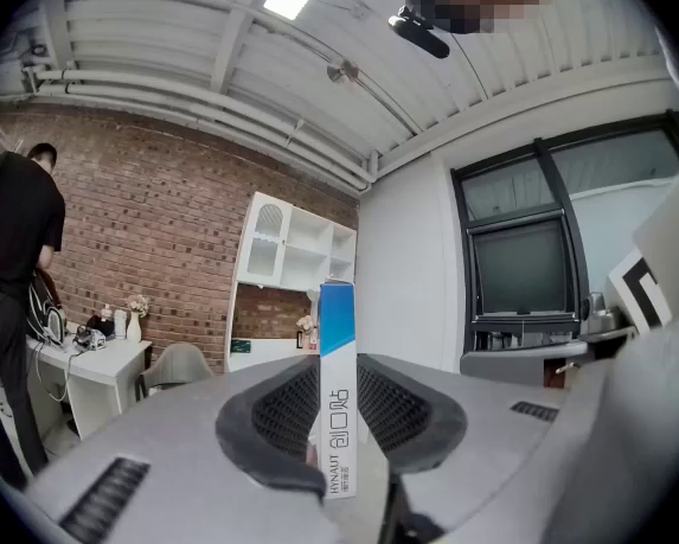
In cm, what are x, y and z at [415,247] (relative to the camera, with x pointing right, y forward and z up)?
(70.4, 157.2, 22.7)

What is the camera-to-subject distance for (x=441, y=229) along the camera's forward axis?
1393 mm

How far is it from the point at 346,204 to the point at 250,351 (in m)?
1.926

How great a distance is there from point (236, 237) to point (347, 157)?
1.601 metres

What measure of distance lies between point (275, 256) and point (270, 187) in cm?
80.1

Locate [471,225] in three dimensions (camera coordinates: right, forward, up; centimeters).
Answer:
(121.1, 139.5, 41.2)

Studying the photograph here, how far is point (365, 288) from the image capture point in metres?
1.966

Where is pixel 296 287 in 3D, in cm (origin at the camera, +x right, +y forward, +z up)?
(-32.8, 134.8, -12.0)

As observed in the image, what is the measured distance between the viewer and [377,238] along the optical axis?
77.34 inches

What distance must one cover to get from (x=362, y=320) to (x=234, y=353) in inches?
50.31

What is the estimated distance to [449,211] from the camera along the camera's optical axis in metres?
1.330

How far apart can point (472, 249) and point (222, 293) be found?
2.142 metres

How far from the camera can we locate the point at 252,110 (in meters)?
1.013

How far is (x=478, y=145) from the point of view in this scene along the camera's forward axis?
1.218 meters

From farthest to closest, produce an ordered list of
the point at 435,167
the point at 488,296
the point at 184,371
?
the point at 435,167
the point at 488,296
the point at 184,371

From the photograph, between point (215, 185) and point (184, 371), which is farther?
point (215, 185)

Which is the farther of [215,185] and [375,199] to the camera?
[375,199]

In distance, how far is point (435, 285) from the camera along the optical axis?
53.57 inches

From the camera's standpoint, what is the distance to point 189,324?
106.6cm

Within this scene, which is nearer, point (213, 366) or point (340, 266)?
point (213, 366)

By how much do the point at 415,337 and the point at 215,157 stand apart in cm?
236.7

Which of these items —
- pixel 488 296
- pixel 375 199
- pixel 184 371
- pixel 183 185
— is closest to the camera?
pixel 184 371

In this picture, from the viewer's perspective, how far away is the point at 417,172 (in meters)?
1.663
